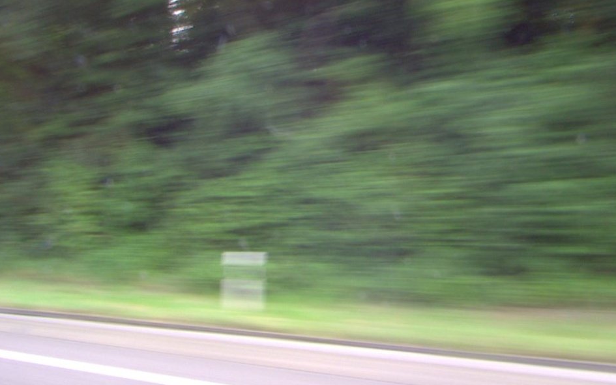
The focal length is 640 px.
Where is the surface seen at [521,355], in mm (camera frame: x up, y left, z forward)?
(-1948, -2659, 7728)

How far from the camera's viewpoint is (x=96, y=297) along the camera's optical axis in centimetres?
1397

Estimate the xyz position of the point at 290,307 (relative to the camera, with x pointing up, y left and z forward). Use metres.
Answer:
(-1.96, 0.31, 11.33)

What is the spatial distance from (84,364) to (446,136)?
8.17 m

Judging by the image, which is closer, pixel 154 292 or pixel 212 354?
pixel 212 354

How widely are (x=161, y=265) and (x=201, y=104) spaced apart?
13.1ft

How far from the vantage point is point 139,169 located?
54.7ft

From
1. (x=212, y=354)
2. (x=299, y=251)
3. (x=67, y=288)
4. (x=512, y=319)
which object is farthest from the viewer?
(x=67, y=288)

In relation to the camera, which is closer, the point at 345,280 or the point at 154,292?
the point at 345,280

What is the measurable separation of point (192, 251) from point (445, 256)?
674 centimetres

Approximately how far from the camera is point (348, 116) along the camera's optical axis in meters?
13.0

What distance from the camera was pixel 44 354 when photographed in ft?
28.0

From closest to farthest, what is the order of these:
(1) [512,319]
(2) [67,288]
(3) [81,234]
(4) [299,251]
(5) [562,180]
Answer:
(1) [512,319] < (5) [562,180] < (4) [299,251] < (2) [67,288] < (3) [81,234]

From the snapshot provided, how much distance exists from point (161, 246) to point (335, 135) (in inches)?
230

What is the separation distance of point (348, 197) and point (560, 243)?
4.13m

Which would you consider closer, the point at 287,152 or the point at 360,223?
the point at 360,223

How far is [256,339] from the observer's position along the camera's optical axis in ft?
31.5

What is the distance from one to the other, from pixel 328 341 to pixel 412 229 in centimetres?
326

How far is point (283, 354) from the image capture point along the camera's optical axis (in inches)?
329

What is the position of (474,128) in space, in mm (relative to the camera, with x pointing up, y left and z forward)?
(1047, -2860, 10938)

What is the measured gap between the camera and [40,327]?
36.4 feet

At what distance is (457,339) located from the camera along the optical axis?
8.31m

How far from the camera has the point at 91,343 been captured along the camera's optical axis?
30.8 ft
